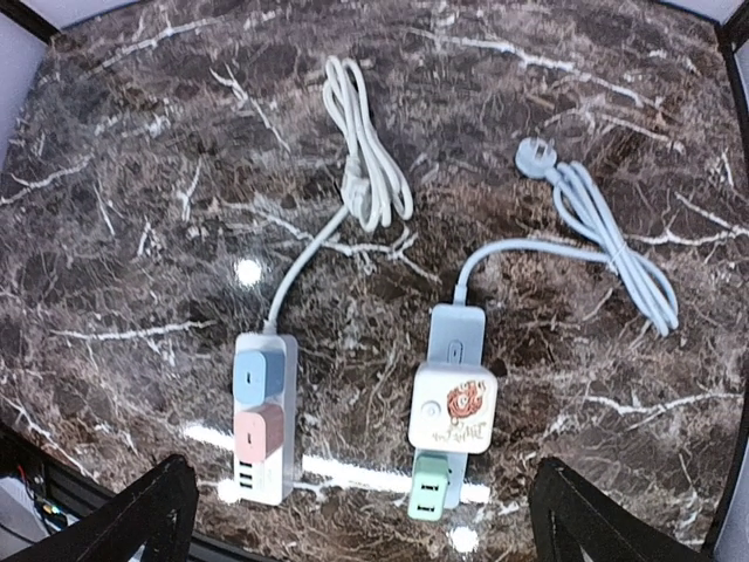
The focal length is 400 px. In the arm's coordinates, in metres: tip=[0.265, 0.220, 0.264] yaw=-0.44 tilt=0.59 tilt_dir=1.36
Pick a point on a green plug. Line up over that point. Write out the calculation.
Green plug: at (430, 480)
Where the gripper would land: (411, 375)
Error right in the picture ≈ 0.017 m
Error up in the picture ≈ -0.071 m
Picture right, in the arm's axes = (cos(yaw), sin(yaw)) = (cos(-0.44), sin(-0.44)) = (0.905, -0.426)
Picture up, in the arm's axes = (-sin(yaw), cos(yaw)) = (0.426, 0.905)
Move = error right × picture right + error up × picture up = 0.017 × (0.905, -0.426) + (-0.071) × (0.426, 0.905) = (-0.015, -0.071) m
New position = tip + move = (0.265, 0.220) + (-0.015, -0.071) = (0.250, 0.149) m
Length of the move = √((-0.015)² + (-0.071)²) = 0.073 m
Already lined up (within 0.02 m)? 0.073 ≥ 0.02, so no
